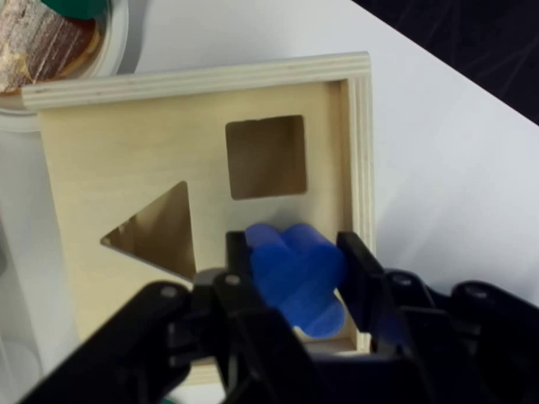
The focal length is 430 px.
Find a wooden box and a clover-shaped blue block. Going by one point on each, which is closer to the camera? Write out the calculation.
Wooden box: at (194, 154), depth: about 18.4 cm
Clover-shaped blue block: at (298, 268), depth: about 15.7 cm
Depths: 15.7 < 18.4
Closer to the camera: clover-shaped blue block
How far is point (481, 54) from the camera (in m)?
1.04
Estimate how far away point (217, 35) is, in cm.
29.8
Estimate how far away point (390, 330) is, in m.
0.11
